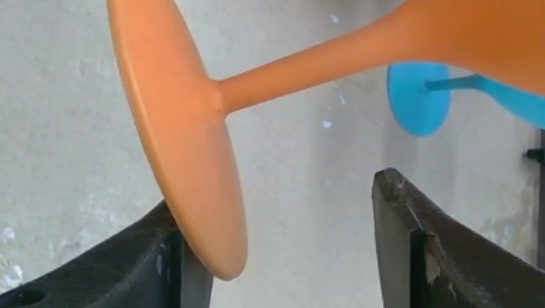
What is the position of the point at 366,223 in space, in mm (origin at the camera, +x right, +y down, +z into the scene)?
(66, 47, 426)

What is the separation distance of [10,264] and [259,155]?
5.79 inches

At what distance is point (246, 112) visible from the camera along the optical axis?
364 mm

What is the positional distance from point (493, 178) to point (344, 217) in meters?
0.183

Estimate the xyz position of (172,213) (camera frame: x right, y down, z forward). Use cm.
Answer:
(-1.6, 1.0, 10.4)

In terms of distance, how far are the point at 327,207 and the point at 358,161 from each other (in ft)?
0.138

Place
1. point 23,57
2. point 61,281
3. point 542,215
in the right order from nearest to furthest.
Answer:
point 61,281, point 23,57, point 542,215

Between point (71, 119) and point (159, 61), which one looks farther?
point (71, 119)

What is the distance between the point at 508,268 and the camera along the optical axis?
0.086 meters

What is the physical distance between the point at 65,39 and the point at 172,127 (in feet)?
0.687

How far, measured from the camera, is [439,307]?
0.084m

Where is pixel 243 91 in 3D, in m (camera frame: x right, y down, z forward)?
(-0.006, -0.013, 0.132)

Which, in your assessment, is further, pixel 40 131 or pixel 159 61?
pixel 40 131

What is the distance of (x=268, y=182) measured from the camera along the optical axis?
374 mm

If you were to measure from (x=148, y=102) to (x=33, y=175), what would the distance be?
20.5 centimetres

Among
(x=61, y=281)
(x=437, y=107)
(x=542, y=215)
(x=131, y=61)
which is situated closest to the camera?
(x=61, y=281)

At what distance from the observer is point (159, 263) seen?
94 millimetres

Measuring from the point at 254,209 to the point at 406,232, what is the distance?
0.862 ft

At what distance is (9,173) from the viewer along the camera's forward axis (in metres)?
0.283

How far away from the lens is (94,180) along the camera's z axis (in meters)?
0.307

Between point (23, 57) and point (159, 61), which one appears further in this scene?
point (23, 57)

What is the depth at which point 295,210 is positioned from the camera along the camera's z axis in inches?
15.24

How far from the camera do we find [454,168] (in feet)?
1.608
